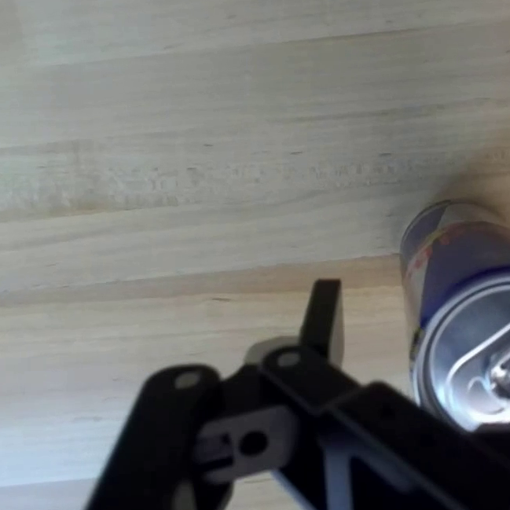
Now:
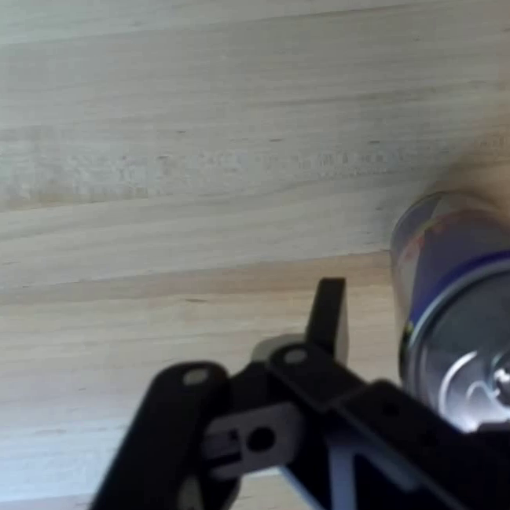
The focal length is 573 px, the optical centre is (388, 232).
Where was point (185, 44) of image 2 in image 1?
[213, 65]
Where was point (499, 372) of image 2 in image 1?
[495, 369]
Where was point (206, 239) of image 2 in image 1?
[231, 243]
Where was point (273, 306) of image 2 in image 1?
[293, 304]
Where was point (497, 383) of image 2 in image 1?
[493, 378]
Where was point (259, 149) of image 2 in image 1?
[280, 161]
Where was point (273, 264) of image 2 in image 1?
[293, 266]
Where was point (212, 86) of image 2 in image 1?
[237, 103]
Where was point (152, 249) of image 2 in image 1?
[181, 252]
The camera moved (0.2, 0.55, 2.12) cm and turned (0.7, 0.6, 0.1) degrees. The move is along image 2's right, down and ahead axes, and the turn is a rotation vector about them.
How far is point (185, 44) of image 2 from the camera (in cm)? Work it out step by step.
Same point in image 1: (213, 65)
Lens distortion: small
Without the rotation = (213, 65) rotated by (-0.7, -0.6, -0.1) degrees = (207, 72)
Disparity in y = 72 - 44 = 28 px
Pixels from centre = 72 - 232 = -160 px
Depth = (focal length * move down - pixels from centre * move ahead) / disparity = (573 * 0.55 - (-160) * 2.12) / 28 = (315.15 - (-339.2)) / 28 = 654.35 / 28 = 23.4 cm
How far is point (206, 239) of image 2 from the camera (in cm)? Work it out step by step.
Same point in image 1: (231, 243)
Lens distortion: small
Without the rotation = (231, 243) rotated by (-0.7, -0.6, -0.1) degrees = (225, 250)
Disparity in x = 225 - 206 = 19 px
Pixels from centre = 225 - 388 = -163 px
Depth = (focal length * move right - pixels from centre * move ahead) / disparity = (573 * 0.2 - (-163) * 2.12) / 19 = (114.6 - (-345.56)) / 19 = 460.16 / 19 = 24.2 cm
